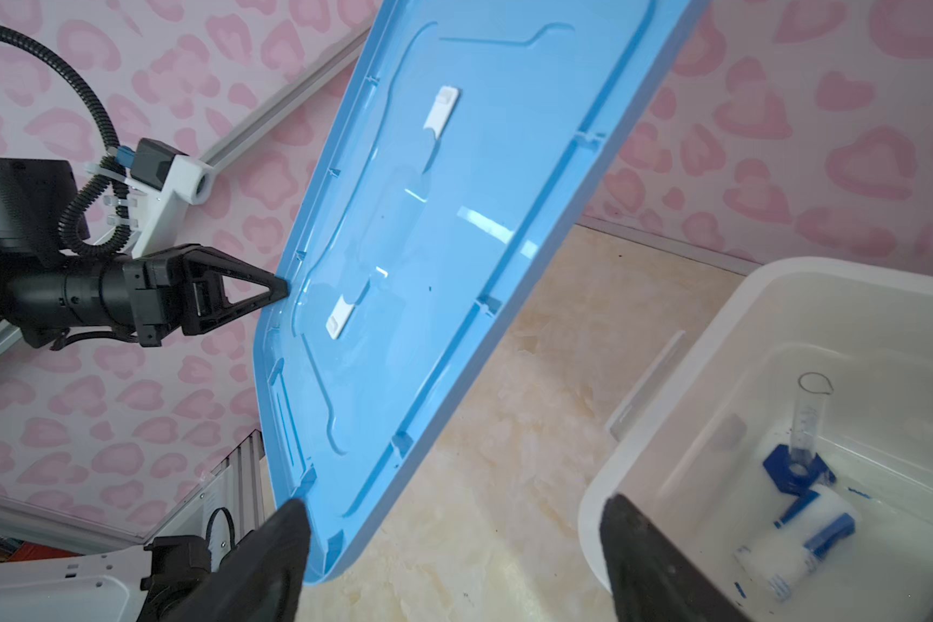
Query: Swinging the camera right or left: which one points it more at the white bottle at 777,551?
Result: Right.
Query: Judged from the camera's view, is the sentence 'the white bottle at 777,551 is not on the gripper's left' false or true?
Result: True.
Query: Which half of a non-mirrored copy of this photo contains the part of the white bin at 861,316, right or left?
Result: Right.
